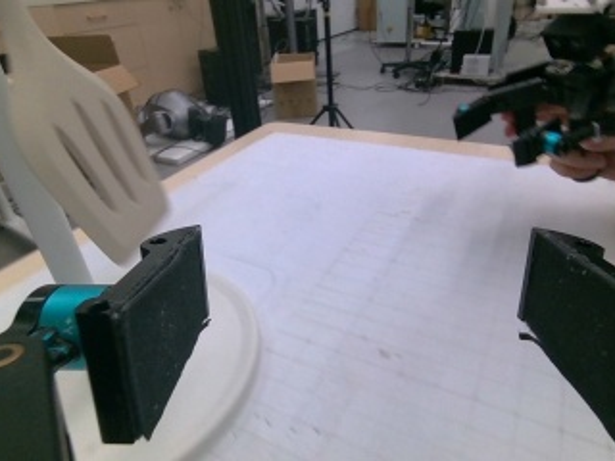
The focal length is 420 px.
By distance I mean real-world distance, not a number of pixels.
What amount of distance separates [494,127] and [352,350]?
2511 millimetres

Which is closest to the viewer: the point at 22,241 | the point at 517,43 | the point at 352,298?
the point at 352,298

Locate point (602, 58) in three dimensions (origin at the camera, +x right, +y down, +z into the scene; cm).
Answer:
(22.4, -13.1, 30.5)

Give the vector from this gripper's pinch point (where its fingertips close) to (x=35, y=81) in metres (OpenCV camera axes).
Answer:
(-0.136, -0.075, 0.078)

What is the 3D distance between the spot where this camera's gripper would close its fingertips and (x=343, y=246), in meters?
0.293

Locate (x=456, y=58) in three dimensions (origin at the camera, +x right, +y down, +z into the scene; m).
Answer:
(1.204, -1.391, 3.316)

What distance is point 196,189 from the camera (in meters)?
0.541

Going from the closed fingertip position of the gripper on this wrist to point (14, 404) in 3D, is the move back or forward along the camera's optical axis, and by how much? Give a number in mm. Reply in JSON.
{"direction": "back", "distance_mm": 64}

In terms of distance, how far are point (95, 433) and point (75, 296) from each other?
0.697 ft

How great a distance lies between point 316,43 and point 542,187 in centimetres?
371.4

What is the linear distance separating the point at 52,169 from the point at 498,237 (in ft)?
1.211

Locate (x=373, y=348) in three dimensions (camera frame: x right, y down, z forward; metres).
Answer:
(0.047, 0.084, 0.296)

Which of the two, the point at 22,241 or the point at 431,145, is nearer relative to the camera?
the point at 431,145

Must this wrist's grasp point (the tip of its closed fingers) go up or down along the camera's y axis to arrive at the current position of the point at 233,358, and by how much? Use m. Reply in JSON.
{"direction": "down", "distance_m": 0.079}

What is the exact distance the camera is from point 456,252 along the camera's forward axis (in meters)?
0.384

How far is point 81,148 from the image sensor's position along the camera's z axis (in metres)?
0.208

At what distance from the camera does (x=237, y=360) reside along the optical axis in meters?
0.283

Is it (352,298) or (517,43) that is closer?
(352,298)

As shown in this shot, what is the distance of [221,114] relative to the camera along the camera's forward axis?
8.020 feet

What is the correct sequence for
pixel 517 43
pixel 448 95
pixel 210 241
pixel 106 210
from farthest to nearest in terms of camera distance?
1. pixel 517 43
2. pixel 448 95
3. pixel 210 241
4. pixel 106 210

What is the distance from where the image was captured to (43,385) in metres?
0.053

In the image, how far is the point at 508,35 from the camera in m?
3.290

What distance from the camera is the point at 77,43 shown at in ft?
6.834

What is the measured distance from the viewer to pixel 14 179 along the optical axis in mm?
216

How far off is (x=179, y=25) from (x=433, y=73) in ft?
6.502

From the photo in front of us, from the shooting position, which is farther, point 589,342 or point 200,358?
point 200,358

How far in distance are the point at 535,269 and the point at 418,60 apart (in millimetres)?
3843
